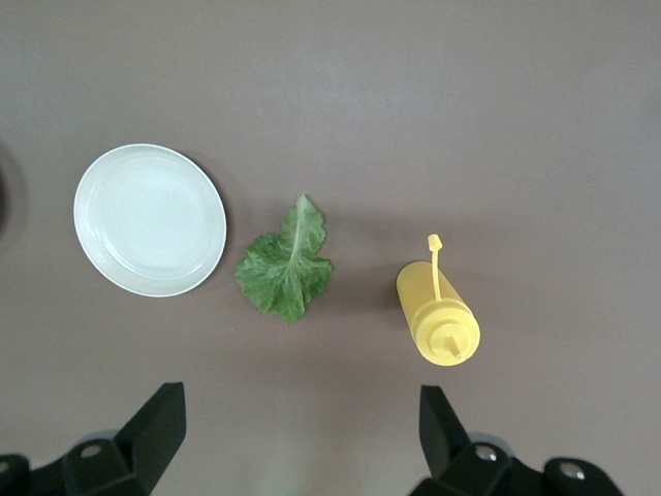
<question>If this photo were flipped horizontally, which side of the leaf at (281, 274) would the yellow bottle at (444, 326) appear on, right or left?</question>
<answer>left</answer>
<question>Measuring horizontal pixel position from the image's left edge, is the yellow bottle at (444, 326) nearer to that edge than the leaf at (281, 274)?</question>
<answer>no</answer>
